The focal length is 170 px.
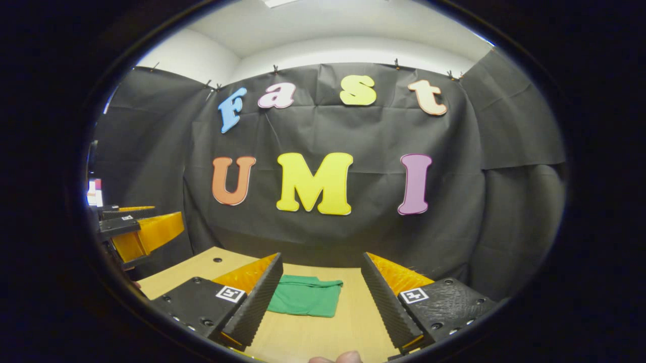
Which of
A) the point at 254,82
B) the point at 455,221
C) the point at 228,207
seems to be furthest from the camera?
the point at 254,82

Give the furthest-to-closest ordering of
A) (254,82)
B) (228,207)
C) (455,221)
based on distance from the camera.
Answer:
(254,82)
(228,207)
(455,221)

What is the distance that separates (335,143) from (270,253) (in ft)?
2.322

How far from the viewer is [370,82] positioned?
29.76 inches

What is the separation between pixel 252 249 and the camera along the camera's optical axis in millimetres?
747

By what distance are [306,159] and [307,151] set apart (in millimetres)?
45

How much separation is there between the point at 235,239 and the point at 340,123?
891mm

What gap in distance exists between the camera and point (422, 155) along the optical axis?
63.4cm

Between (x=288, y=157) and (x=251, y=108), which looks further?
(x=251, y=108)

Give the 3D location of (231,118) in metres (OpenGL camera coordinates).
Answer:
(-0.617, 0.517, -0.859)

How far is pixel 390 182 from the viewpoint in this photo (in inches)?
26.33

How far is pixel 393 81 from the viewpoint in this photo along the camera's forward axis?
73.4 cm

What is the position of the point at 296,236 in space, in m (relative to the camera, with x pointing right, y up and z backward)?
(-0.127, -0.266, -0.715)

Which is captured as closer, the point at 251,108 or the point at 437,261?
the point at 437,261

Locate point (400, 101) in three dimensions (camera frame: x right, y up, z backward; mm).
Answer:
(433, 539, -710)

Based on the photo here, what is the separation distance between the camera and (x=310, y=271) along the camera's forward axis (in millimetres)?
687

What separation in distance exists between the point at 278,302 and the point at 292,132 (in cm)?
85.3

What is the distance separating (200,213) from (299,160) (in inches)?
28.90

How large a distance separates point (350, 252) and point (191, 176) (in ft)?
3.661

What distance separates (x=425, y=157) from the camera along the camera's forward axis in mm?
632

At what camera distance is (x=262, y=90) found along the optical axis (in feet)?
2.802

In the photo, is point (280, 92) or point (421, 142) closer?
point (421, 142)

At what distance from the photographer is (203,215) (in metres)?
0.770
